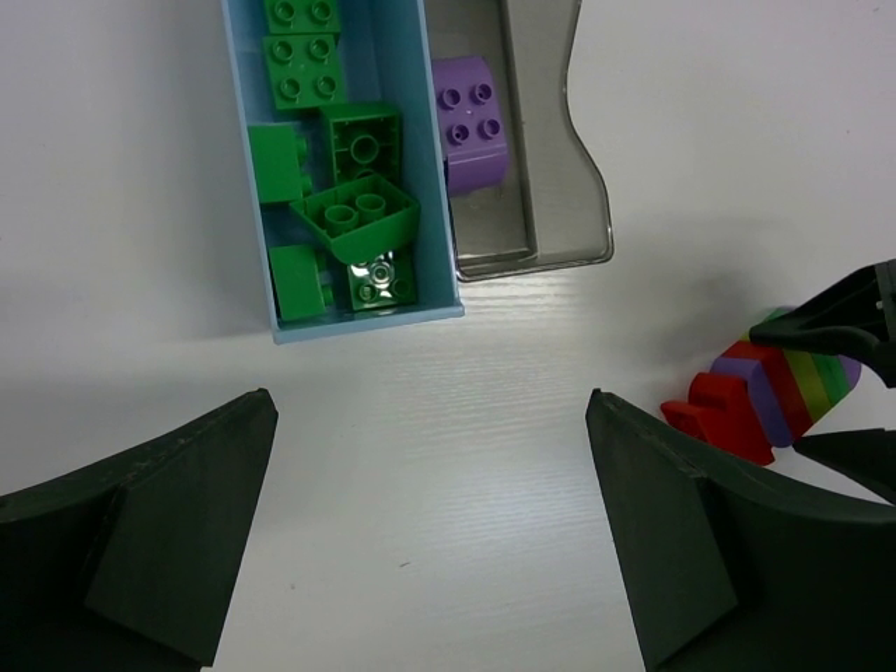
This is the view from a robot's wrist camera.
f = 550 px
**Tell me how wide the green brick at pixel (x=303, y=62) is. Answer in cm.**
3.2 centimeters.

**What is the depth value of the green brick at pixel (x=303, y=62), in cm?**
24.4 centimeters.

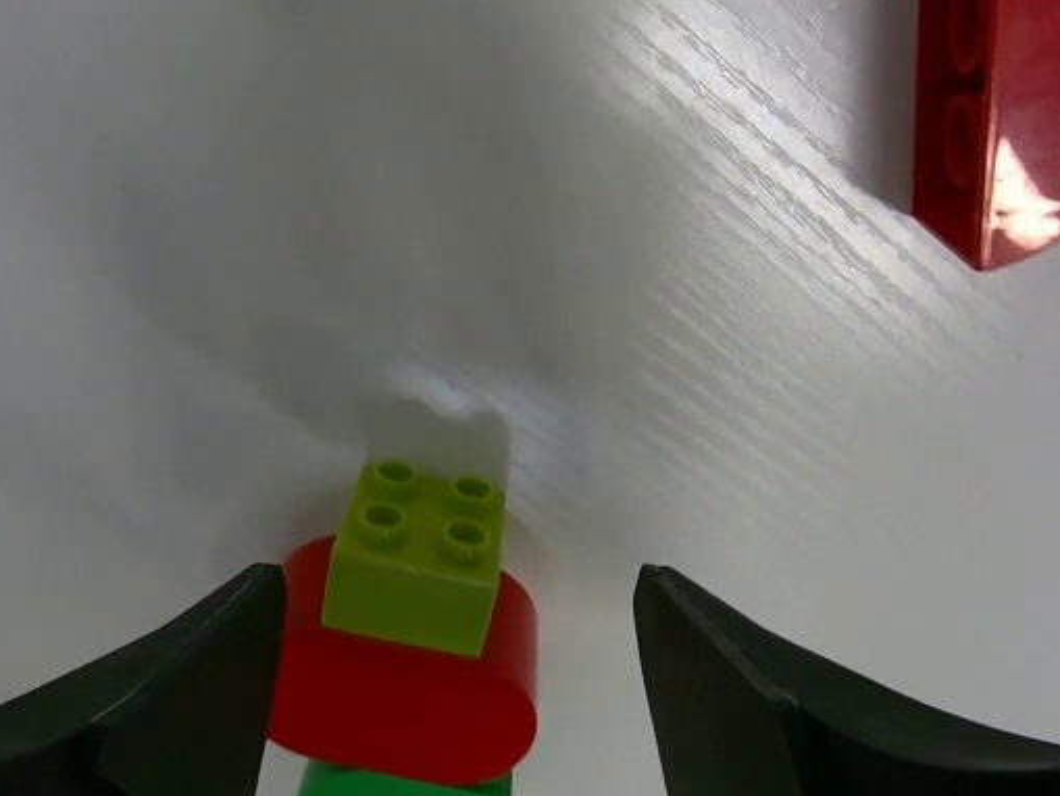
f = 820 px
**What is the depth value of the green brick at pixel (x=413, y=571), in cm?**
15.0 centimeters.

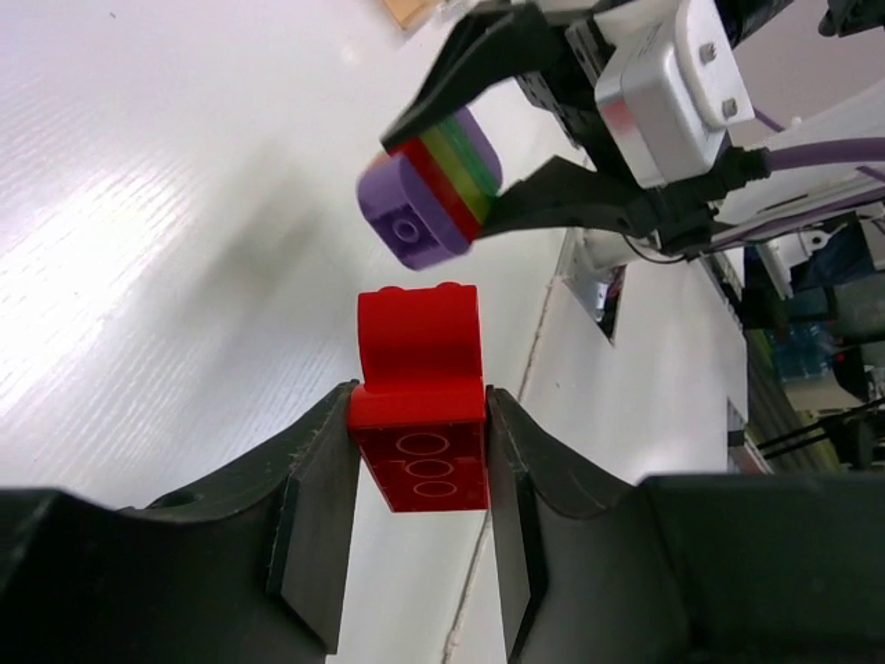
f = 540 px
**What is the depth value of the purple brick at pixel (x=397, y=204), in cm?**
27.0 centimeters.

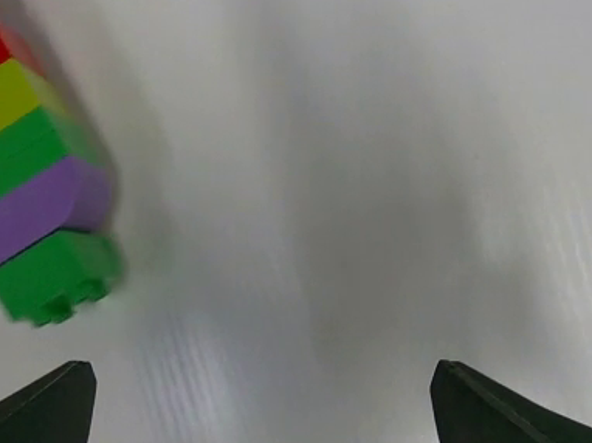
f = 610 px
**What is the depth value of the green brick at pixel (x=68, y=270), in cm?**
20.9 centimeters.

